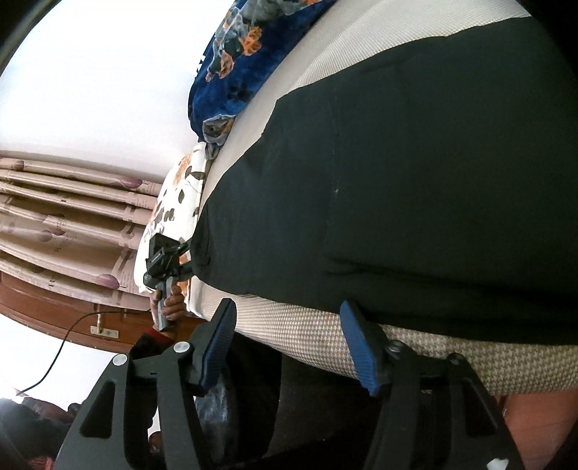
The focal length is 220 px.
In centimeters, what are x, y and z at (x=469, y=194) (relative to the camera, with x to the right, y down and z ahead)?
(7.5, -1.8, 7.0)

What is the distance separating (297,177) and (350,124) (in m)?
0.065

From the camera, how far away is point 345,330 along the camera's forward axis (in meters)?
0.102

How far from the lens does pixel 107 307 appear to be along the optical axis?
911mm

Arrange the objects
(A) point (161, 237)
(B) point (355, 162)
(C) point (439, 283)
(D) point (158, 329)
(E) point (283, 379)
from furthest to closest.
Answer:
(A) point (161, 237)
(D) point (158, 329)
(E) point (283, 379)
(B) point (355, 162)
(C) point (439, 283)

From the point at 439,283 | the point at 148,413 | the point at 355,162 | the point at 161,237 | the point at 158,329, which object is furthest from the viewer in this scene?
the point at 161,237

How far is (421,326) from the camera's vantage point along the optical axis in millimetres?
86

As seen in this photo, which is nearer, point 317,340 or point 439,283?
point 439,283

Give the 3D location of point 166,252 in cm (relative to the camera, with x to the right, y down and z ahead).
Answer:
(-24.7, 3.4, 40.6)

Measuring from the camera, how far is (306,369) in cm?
15.2

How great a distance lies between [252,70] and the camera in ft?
1.350

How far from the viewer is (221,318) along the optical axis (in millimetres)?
91

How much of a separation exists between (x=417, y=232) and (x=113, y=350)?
146.5 centimetres

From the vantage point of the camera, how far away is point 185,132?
2.617 feet

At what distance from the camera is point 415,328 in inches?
3.51

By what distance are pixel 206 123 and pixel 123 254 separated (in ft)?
2.791

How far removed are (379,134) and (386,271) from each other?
77 millimetres

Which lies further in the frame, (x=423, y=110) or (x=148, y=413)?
(x=423, y=110)

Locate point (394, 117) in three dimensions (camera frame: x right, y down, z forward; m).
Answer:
(0.059, -0.067, 0.105)

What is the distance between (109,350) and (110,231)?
681 millimetres

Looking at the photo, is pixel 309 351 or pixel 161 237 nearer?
pixel 309 351

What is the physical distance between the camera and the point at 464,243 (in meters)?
0.070

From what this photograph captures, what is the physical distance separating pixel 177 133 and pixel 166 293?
701mm
